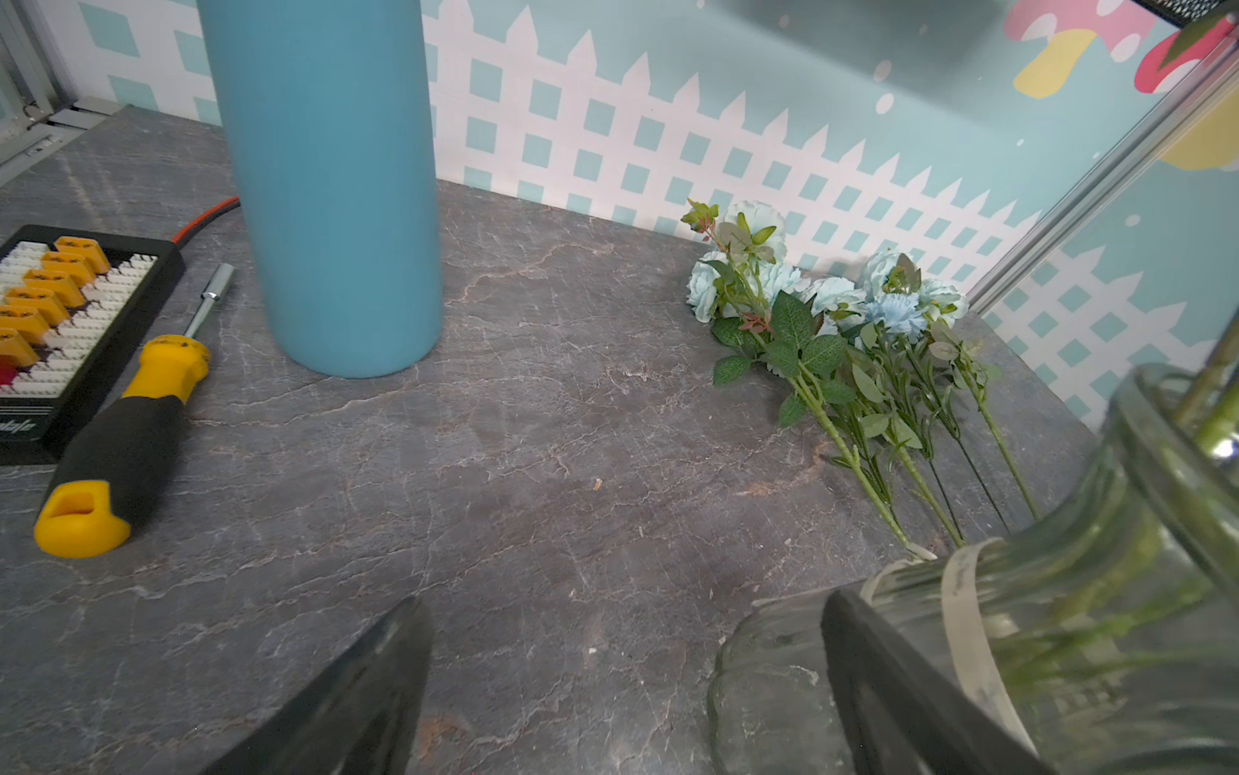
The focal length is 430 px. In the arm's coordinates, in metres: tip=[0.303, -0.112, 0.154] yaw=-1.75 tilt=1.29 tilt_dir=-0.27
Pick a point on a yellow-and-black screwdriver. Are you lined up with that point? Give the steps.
Yellow-and-black screwdriver: at (118, 458)
Going straight down, the gripper lands at: (524, 739)
Error right in the image ≈ -0.190 m
Error up in the image ≈ 0.075 m
Image right, in the arm's axes = (cos(yaw), sin(yaw)) = (cos(-1.75), sin(-1.75)) = (-0.178, -0.984)
Image up, in the arm's axes = (-sin(yaw), cos(yaw)) = (0.984, -0.178)
Move = error right × image right + error up × image up = -0.190 × (-0.178, -0.984) + 0.075 × (0.984, -0.178) = (0.108, 0.174) m
Goal = tip + move = (0.303, -0.112) + (0.108, 0.174) = (0.411, 0.062) m
Length of the move = √(0.108² + 0.174²) = 0.205 m
Lined up (within 0.02 m)? 0.205 ≥ 0.02, so no
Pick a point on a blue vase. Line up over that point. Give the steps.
Blue vase: at (315, 66)
Going straight down, the gripper lands at: (524, 739)
Error right in the image ≈ -0.134 m
Error up in the image ≈ 0.160 m
Image right, in the arm's axes = (cos(yaw), sin(yaw)) = (cos(-1.75), sin(-1.75)) = (-0.178, -0.984)
Image up, in the arm's axes = (-sin(yaw), cos(yaw)) = (0.984, -0.178)
Move = error right × image right + error up × image up = -0.134 × (-0.178, -0.984) + 0.160 × (0.984, -0.178) = (0.181, 0.103) m
Goal = tip + move = (0.303, -0.112) + (0.181, 0.103) = (0.484, -0.009) m
Length of the move = √(0.181² + 0.103²) = 0.208 m
Lined up to begin with (within 0.02 m)? 0.208 ≥ 0.02, so no
